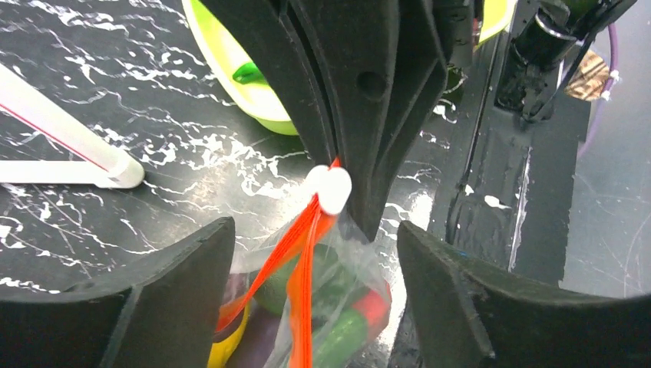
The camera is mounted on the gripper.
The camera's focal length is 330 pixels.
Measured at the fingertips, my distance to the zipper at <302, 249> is 35 millimeters.
